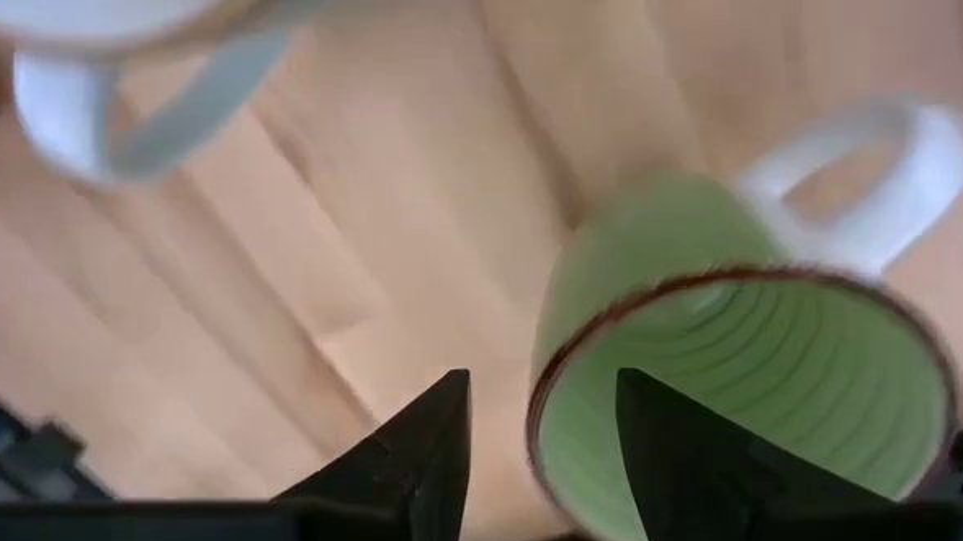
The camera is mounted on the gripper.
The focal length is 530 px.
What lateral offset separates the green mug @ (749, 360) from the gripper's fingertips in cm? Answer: 6.2 right
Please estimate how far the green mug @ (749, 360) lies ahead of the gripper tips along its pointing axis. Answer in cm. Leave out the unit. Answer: 4.1
